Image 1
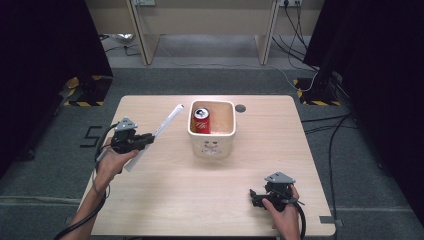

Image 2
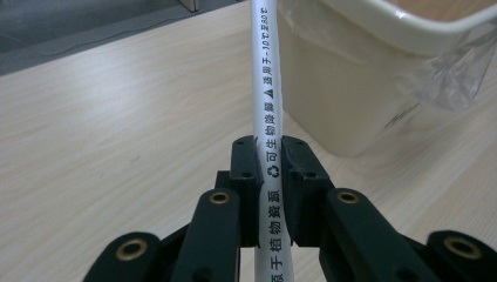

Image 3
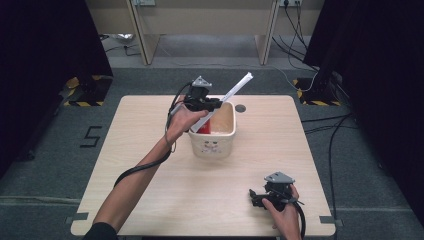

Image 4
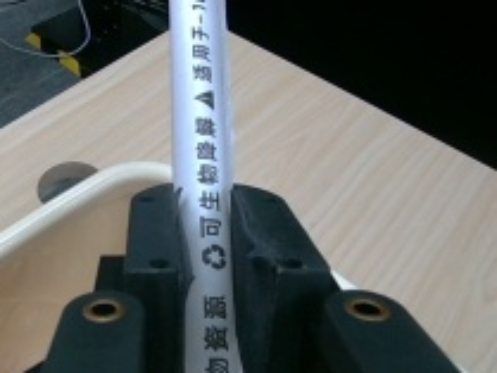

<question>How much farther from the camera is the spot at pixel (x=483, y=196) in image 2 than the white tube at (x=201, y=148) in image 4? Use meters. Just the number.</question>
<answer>0.141</answer>
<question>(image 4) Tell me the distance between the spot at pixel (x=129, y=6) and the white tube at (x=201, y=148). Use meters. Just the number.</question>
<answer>1.543</answer>
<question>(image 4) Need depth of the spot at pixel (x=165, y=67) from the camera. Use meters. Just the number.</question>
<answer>0.463</answer>
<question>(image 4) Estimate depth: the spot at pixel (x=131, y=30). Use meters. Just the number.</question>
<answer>1.500</answer>
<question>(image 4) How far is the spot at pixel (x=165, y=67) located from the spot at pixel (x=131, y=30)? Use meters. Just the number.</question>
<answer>1.129</answer>
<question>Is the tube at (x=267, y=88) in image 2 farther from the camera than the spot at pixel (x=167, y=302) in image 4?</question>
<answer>yes</answer>
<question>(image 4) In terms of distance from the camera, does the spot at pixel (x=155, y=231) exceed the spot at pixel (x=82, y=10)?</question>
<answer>no</answer>
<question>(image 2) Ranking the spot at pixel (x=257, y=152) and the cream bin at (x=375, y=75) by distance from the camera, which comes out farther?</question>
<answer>cream bin at (x=375, y=75)</answer>
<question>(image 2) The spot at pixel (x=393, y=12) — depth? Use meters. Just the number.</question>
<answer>0.148</answer>
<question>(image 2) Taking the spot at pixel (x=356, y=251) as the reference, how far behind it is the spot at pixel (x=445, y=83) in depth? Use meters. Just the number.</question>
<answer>0.136</answer>
